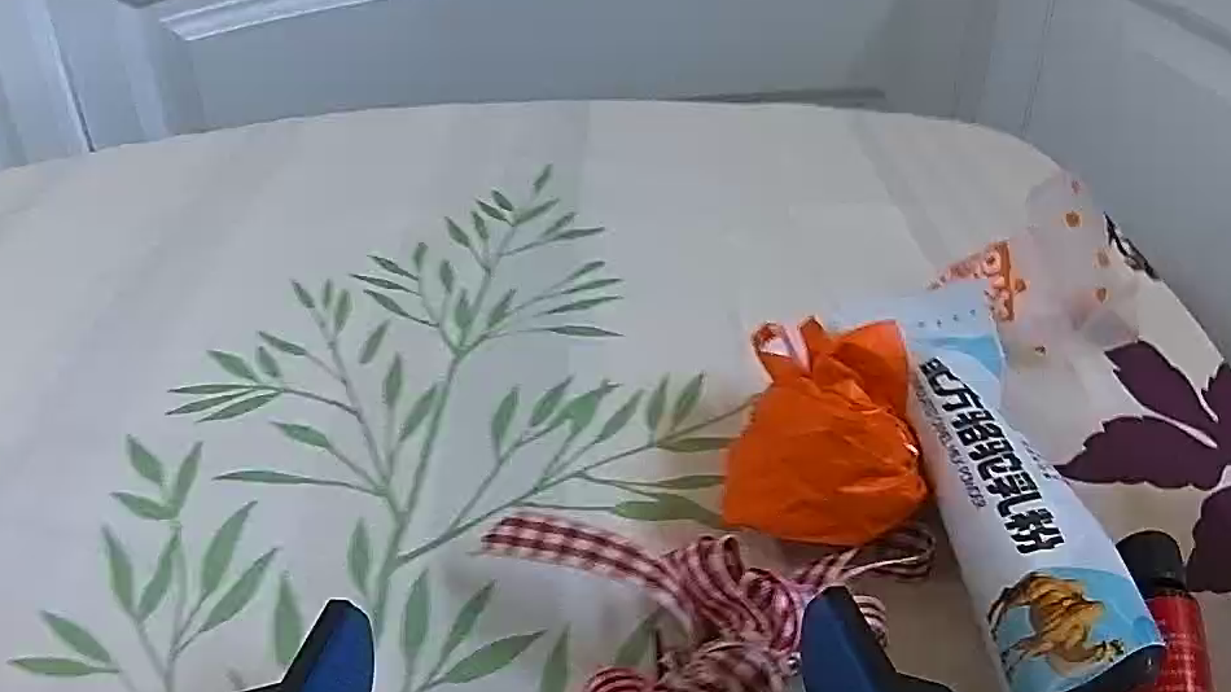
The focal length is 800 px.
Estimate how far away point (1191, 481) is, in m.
0.17
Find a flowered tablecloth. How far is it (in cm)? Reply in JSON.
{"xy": [57, 373], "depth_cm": 22.0}
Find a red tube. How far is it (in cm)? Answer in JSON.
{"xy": [1174, 684], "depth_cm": 11.4}
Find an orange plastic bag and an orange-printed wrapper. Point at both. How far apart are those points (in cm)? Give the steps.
Orange plastic bag: pixel (822, 451), depth ≈ 14.7 cm
Orange-printed wrapper: pixel (1055, 270), depth ≈ 20.0 cm
Gap in the image plane ≈ 10.3 cm
Depth gap = 20.0 − 14.7 = 5.3 cm
Distance = √(gap in the image plane² + depth gap²) = √(10.3² + 5.3²) = 11.6 cm
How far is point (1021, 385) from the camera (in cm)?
20.5
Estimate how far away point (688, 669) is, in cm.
12.9
